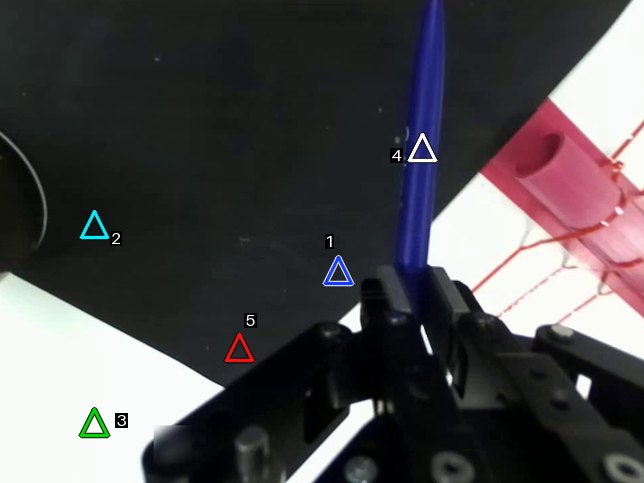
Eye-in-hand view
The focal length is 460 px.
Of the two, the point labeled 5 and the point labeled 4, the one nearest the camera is the point labeled 4.
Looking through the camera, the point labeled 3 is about 11.2 inches away.
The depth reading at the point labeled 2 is 8.9 inches.
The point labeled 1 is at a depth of 9.5 inches.
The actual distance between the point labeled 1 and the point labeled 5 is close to 2.9 inches.
